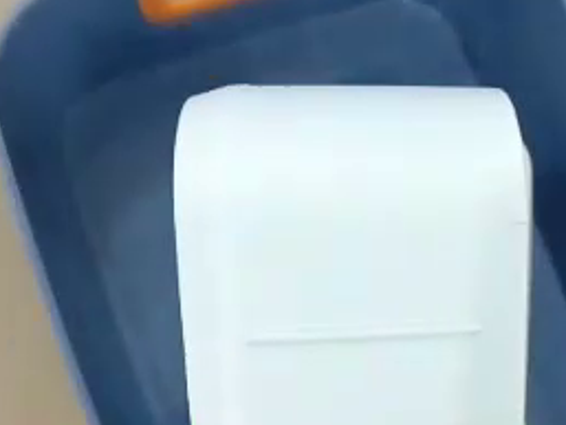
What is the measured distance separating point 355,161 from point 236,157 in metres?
0.015

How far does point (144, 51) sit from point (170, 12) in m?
0.031

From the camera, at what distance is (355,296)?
0.102 meters

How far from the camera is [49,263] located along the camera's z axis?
24.1 cm

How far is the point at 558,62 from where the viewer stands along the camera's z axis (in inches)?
11.05

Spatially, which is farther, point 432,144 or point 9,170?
point 9,170

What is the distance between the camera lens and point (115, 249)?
1.050 feet

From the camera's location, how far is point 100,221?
32.1 centimetres

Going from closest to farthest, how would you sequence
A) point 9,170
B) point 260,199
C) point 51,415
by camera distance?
point 260,199 < point 9,170 < point 51,415

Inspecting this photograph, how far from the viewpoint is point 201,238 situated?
10.3cm

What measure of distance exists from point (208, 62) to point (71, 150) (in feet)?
0.224

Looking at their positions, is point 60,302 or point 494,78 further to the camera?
point 494,78

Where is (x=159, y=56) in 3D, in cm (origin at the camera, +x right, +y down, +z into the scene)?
(-5.1, -6.4, 32.3)

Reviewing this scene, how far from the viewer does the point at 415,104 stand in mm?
105

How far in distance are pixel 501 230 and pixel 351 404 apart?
3.0cm

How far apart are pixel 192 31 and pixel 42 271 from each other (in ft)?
0.426

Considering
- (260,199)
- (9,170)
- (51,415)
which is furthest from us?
(51,415)

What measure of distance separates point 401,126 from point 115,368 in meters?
0.209

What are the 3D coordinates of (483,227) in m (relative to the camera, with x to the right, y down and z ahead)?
(0.026, 0.002, 0.101)

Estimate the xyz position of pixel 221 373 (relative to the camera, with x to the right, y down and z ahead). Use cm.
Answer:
(-0.8, 2.1, 10.4)

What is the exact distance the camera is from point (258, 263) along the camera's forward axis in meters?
0.102

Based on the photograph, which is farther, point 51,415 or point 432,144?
point 51,415

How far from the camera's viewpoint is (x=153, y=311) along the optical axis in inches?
12.49
